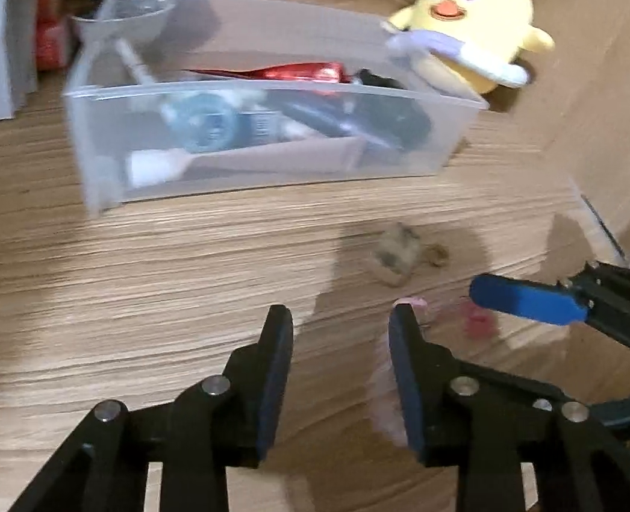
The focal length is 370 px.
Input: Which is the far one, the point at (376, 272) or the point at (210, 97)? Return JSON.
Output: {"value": "point at (376, 272)"}
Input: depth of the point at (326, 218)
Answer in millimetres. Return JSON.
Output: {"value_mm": 224}
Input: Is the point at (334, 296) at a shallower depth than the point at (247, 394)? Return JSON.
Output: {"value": false}
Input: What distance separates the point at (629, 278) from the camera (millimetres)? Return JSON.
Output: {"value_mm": 141}
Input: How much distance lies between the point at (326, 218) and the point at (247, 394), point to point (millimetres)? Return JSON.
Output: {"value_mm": 154}
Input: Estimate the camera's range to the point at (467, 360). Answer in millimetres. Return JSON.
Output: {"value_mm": 184}
